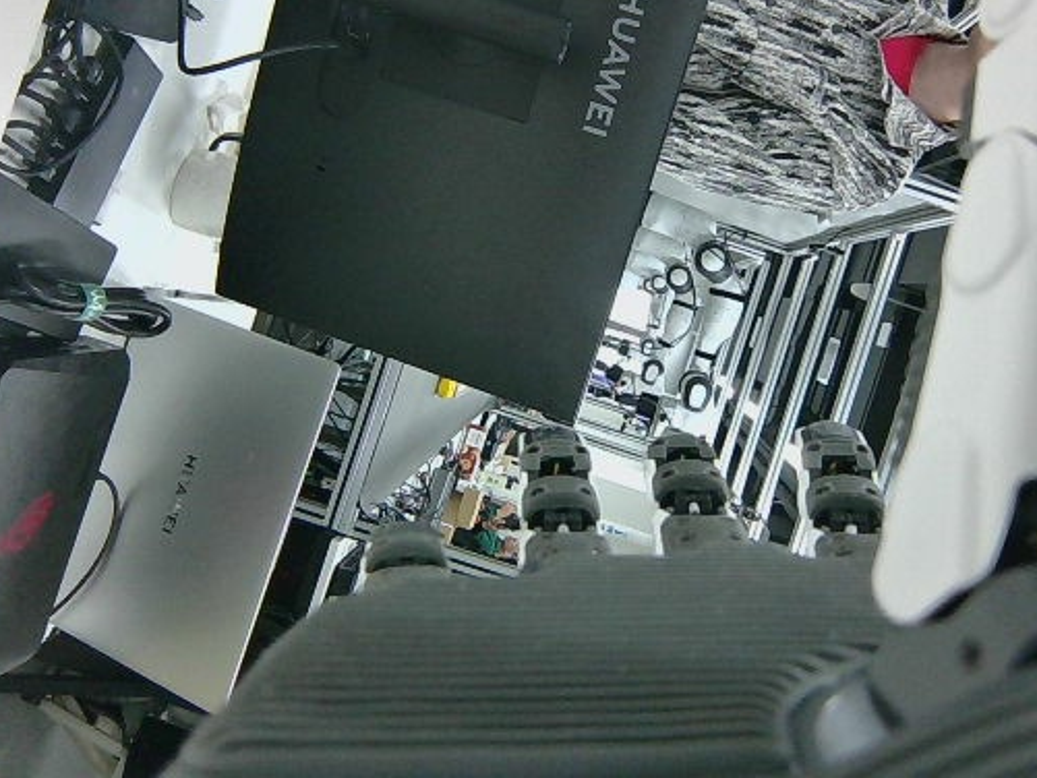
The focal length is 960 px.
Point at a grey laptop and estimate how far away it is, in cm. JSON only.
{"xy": [214, 437], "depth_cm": 84.5}
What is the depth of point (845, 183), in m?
1.357
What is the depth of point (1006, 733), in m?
0.072
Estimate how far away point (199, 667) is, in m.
0.816
